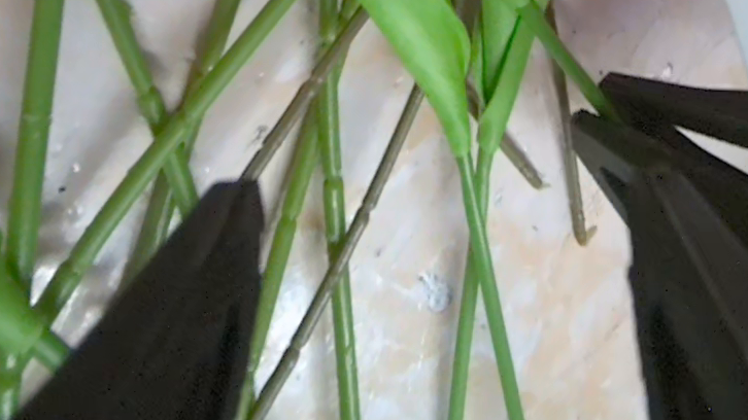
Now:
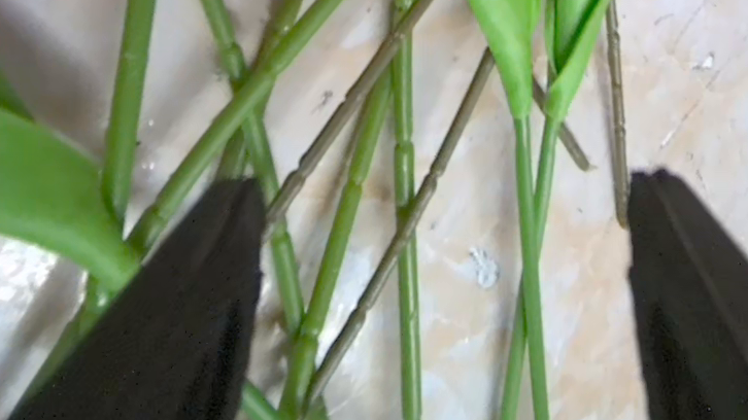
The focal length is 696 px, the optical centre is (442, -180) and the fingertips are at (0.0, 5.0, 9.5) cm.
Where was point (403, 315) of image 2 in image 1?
[339, 348]
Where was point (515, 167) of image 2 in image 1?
[460, 190]
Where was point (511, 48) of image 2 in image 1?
[437, 82]
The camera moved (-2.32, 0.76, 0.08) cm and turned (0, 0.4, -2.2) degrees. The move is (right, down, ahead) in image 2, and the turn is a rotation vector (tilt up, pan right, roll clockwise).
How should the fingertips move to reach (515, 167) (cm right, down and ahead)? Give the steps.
Same point in image 1: (460, 190)
Lens distortion: small
Corrected for the turn = (460, 190) rotated by (0, -0.4, 2.2) degrees = (441, 190)
Disparity in x = 441 − 515 = -74 px
Pixels from centre = 441 − 442 = -1 px
Depth = (focal length × move right − pixels from centre × move ahead) ÷ disparity = (696 × (-2.32) − (-1) × 0.08) ÷ (-74) = (-1614.72 − (-0.08)) ÷ (-74) = -1614.64 ÷ (-74) = 21.8 cm
Right of the camera ≈ 2.3 cm
Down from the camera ≈ 10.2 cm
From the fingertips = (right, down, depth) − fingertips = (2.3, 10.2, 21.8) − (0.0, 5.0, 9.5) = (2.3, 5.2, 12.3) cm
Is that point where the fingertips would close? no
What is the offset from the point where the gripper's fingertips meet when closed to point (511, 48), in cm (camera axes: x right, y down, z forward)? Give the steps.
Same point in image 1: (437, 82)
Lens distortion: small
Corrected for the turn = (437, 82) rotated by (0, -0.4, 2.2) degrees = (422, 82)
Disparity in x = 422 − 511 = -89 px
Pixels from centre = 422 − 442 = -20 px
Depth = (focal length × move right − pixels from centre × move ahead) ÷ disparity = (696 × (-2.32) − (-20) × 0.08) ÷ (-89) = (-1614.72 − (-1.6)) ÷ (-89) = -1613.12 ÷ (-89) = 18.1 cm
Right of the camera ≈ 1.8 cm
Down from the camera ≈ 5.6 cm
From the fingertips = (right, down, depth) − fingertips = (1.8, 5.6, 18.1) − (0.0, 5.0, 9.5) = (1.8, 0.6, 8.6) cm
Is that point where the fingertips would close? no
